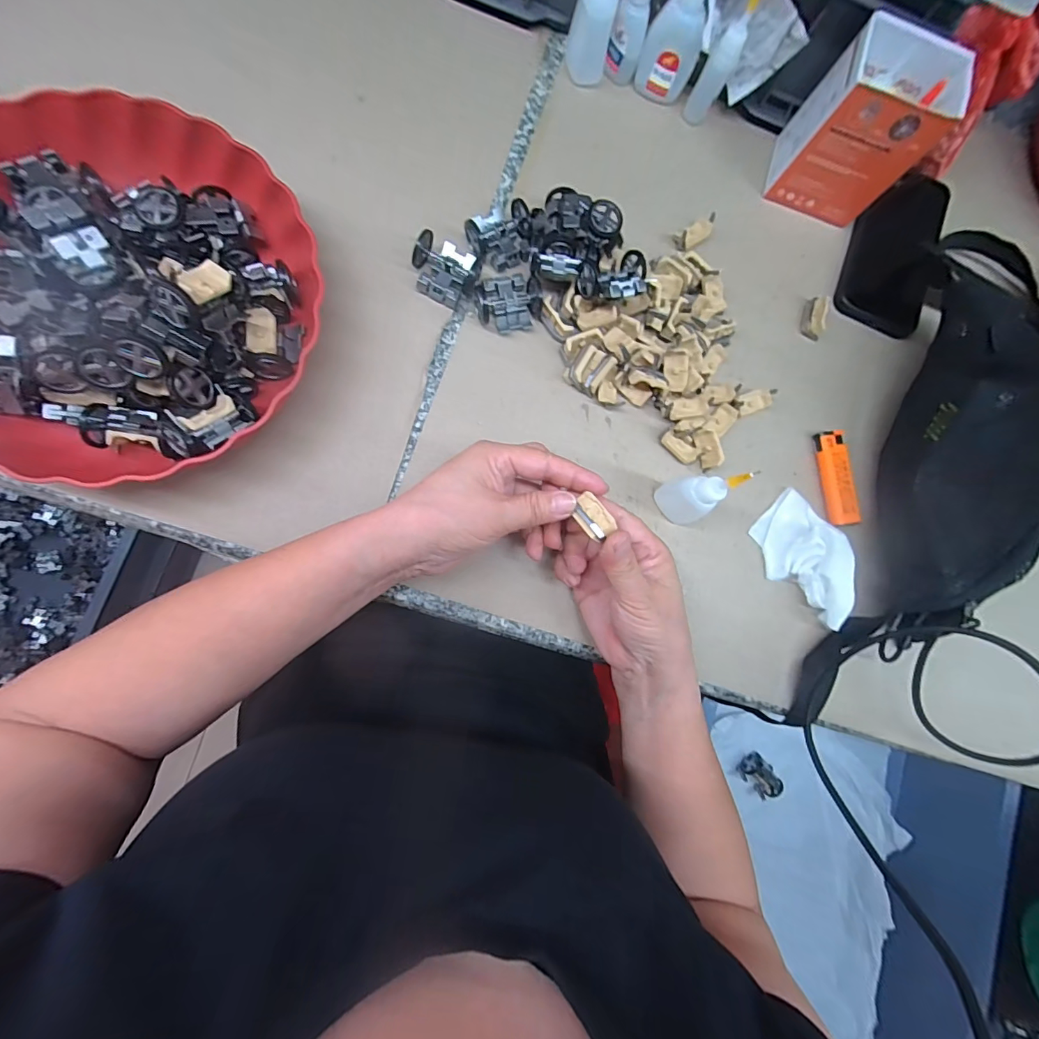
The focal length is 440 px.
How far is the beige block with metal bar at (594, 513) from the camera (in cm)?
26.7
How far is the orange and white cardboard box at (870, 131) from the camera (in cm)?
36.7
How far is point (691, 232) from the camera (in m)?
0.377
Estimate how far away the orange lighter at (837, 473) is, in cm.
37.5
